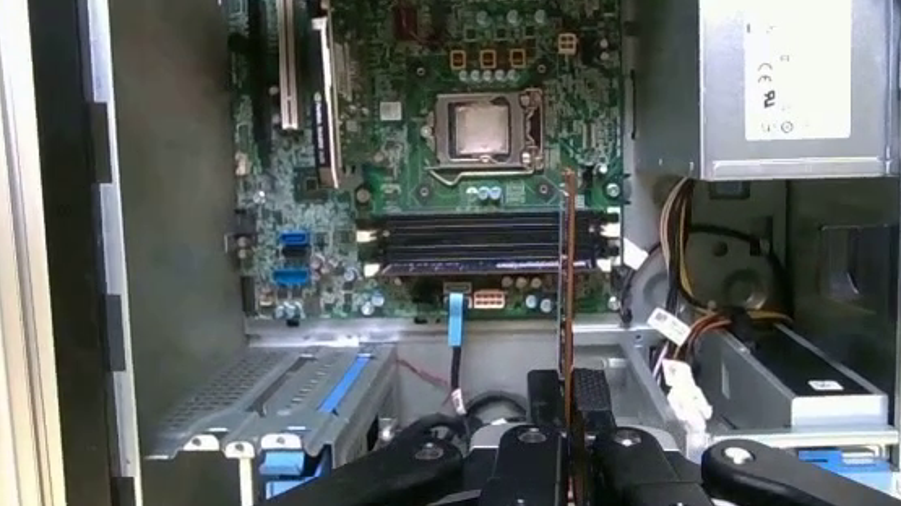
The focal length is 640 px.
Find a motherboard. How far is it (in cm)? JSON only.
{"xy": [421, 98], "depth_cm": 39.9}
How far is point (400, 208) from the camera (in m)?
0.404
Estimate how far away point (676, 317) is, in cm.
41.0
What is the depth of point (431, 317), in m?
0.414
